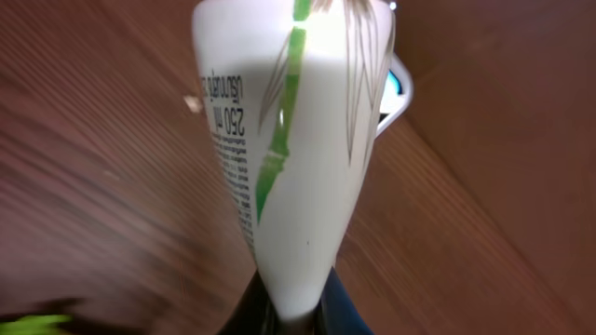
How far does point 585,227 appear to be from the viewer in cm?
28.1

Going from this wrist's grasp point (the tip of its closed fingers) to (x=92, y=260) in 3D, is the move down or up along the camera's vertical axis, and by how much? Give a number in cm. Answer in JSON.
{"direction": "down", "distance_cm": 2.9}

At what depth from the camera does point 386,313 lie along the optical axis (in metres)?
0.294

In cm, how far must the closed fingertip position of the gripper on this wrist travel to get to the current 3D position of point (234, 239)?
15.8

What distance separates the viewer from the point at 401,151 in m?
0.322

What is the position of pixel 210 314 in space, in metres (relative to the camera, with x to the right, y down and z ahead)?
(-0.065, 0.114, 0.231)

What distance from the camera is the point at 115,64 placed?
0.727ft

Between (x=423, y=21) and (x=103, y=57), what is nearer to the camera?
(x=103, y=57)

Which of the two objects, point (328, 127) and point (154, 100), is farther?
point (154, 100)

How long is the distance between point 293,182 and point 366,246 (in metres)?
0.251

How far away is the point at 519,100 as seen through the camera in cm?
24.6

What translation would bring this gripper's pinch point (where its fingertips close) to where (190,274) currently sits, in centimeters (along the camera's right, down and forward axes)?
(-7.9, 4.8, 13.3)

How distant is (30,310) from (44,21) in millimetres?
192

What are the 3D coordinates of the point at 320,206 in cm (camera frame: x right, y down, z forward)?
(0.5, 0.9, 6.5)

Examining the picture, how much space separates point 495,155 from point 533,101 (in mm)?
70

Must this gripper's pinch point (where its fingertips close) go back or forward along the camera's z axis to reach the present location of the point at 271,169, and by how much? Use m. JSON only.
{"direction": "back", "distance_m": 0.032}

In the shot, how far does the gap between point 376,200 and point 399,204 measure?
2.9 centimetres

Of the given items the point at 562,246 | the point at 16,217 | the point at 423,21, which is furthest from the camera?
the point at 562,246

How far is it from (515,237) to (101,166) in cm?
42.9

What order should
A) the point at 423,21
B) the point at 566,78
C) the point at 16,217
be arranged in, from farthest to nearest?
the point at 423,21 > the point at 566,78 > the point at 16,217

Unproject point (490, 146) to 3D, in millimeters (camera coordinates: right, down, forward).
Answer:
(190, -19, 292)

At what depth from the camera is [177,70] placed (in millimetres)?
239

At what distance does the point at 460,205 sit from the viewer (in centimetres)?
34.9

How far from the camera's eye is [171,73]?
23.7 cm

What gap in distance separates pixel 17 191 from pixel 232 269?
15.2cm

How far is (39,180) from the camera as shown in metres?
0.197
